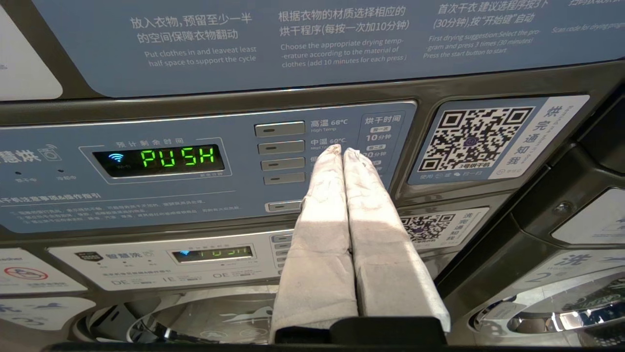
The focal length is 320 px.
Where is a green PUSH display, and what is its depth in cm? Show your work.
Position in the image: (178, 157)
Endpoints: (101, 165), (221, 157)
Span in the image = √((221 − 101)² + (165 − 157)²) = 120 px
Actual span ≈ 7.0 cm
Distance = focal length × actual span / span in the image = 320 × 7.0 / 120 = 18.7 cm
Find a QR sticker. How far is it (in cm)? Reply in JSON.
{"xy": [471, 140], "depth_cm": 22.4}
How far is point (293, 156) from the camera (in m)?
0.202
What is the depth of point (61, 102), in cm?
15.1
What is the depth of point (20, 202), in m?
0.208
